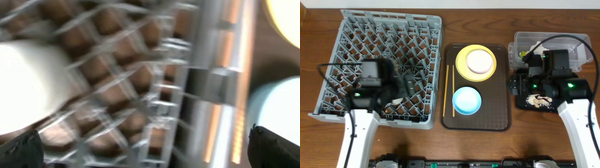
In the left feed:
which way to nudge the arm for the small white cup @ (5, 87), left or right left
Would moving the gripper 1 in in its pointing direction leave it still before the small white cup @ (5, 87)? yes
